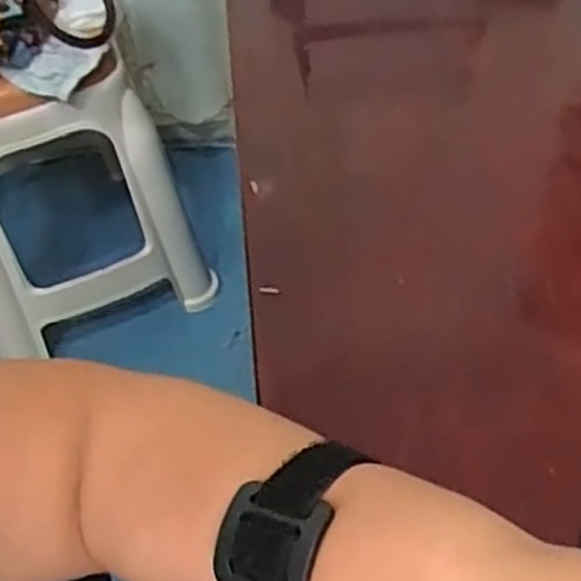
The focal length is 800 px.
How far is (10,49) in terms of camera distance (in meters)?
0.958

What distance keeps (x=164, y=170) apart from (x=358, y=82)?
0.596m

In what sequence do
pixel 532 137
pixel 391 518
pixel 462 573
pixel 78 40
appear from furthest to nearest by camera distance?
pixel 78 40
pixel 532 137
pixel 391 518
pixel 462 573

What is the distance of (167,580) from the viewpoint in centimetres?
27.5

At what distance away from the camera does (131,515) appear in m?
0.272

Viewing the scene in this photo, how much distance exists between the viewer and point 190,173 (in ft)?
5.002

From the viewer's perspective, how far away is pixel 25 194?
1576mm

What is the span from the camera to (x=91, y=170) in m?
1.479

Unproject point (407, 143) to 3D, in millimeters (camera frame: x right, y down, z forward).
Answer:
(103, -128, 712)

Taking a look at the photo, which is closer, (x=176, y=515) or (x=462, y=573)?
(x=462, y=573)

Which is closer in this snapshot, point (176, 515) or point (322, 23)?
point (176, 515)

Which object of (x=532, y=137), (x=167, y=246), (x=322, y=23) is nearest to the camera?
(x=322, y=23)

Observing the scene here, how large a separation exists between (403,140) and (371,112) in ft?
0.147

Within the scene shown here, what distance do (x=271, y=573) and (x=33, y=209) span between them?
1.429 metres

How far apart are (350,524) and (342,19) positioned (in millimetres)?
432

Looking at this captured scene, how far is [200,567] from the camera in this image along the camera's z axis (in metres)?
0.259

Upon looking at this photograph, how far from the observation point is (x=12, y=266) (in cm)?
113.9

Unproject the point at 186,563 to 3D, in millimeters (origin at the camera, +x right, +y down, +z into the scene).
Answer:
(-35, 91, 262)

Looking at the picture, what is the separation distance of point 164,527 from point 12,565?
6.7cm

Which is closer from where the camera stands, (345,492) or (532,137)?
(345,492)

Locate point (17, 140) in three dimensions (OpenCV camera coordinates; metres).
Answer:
(-0.335, -0.183, 1.022)

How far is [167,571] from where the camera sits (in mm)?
271

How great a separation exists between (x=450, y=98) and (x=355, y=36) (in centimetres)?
11.1
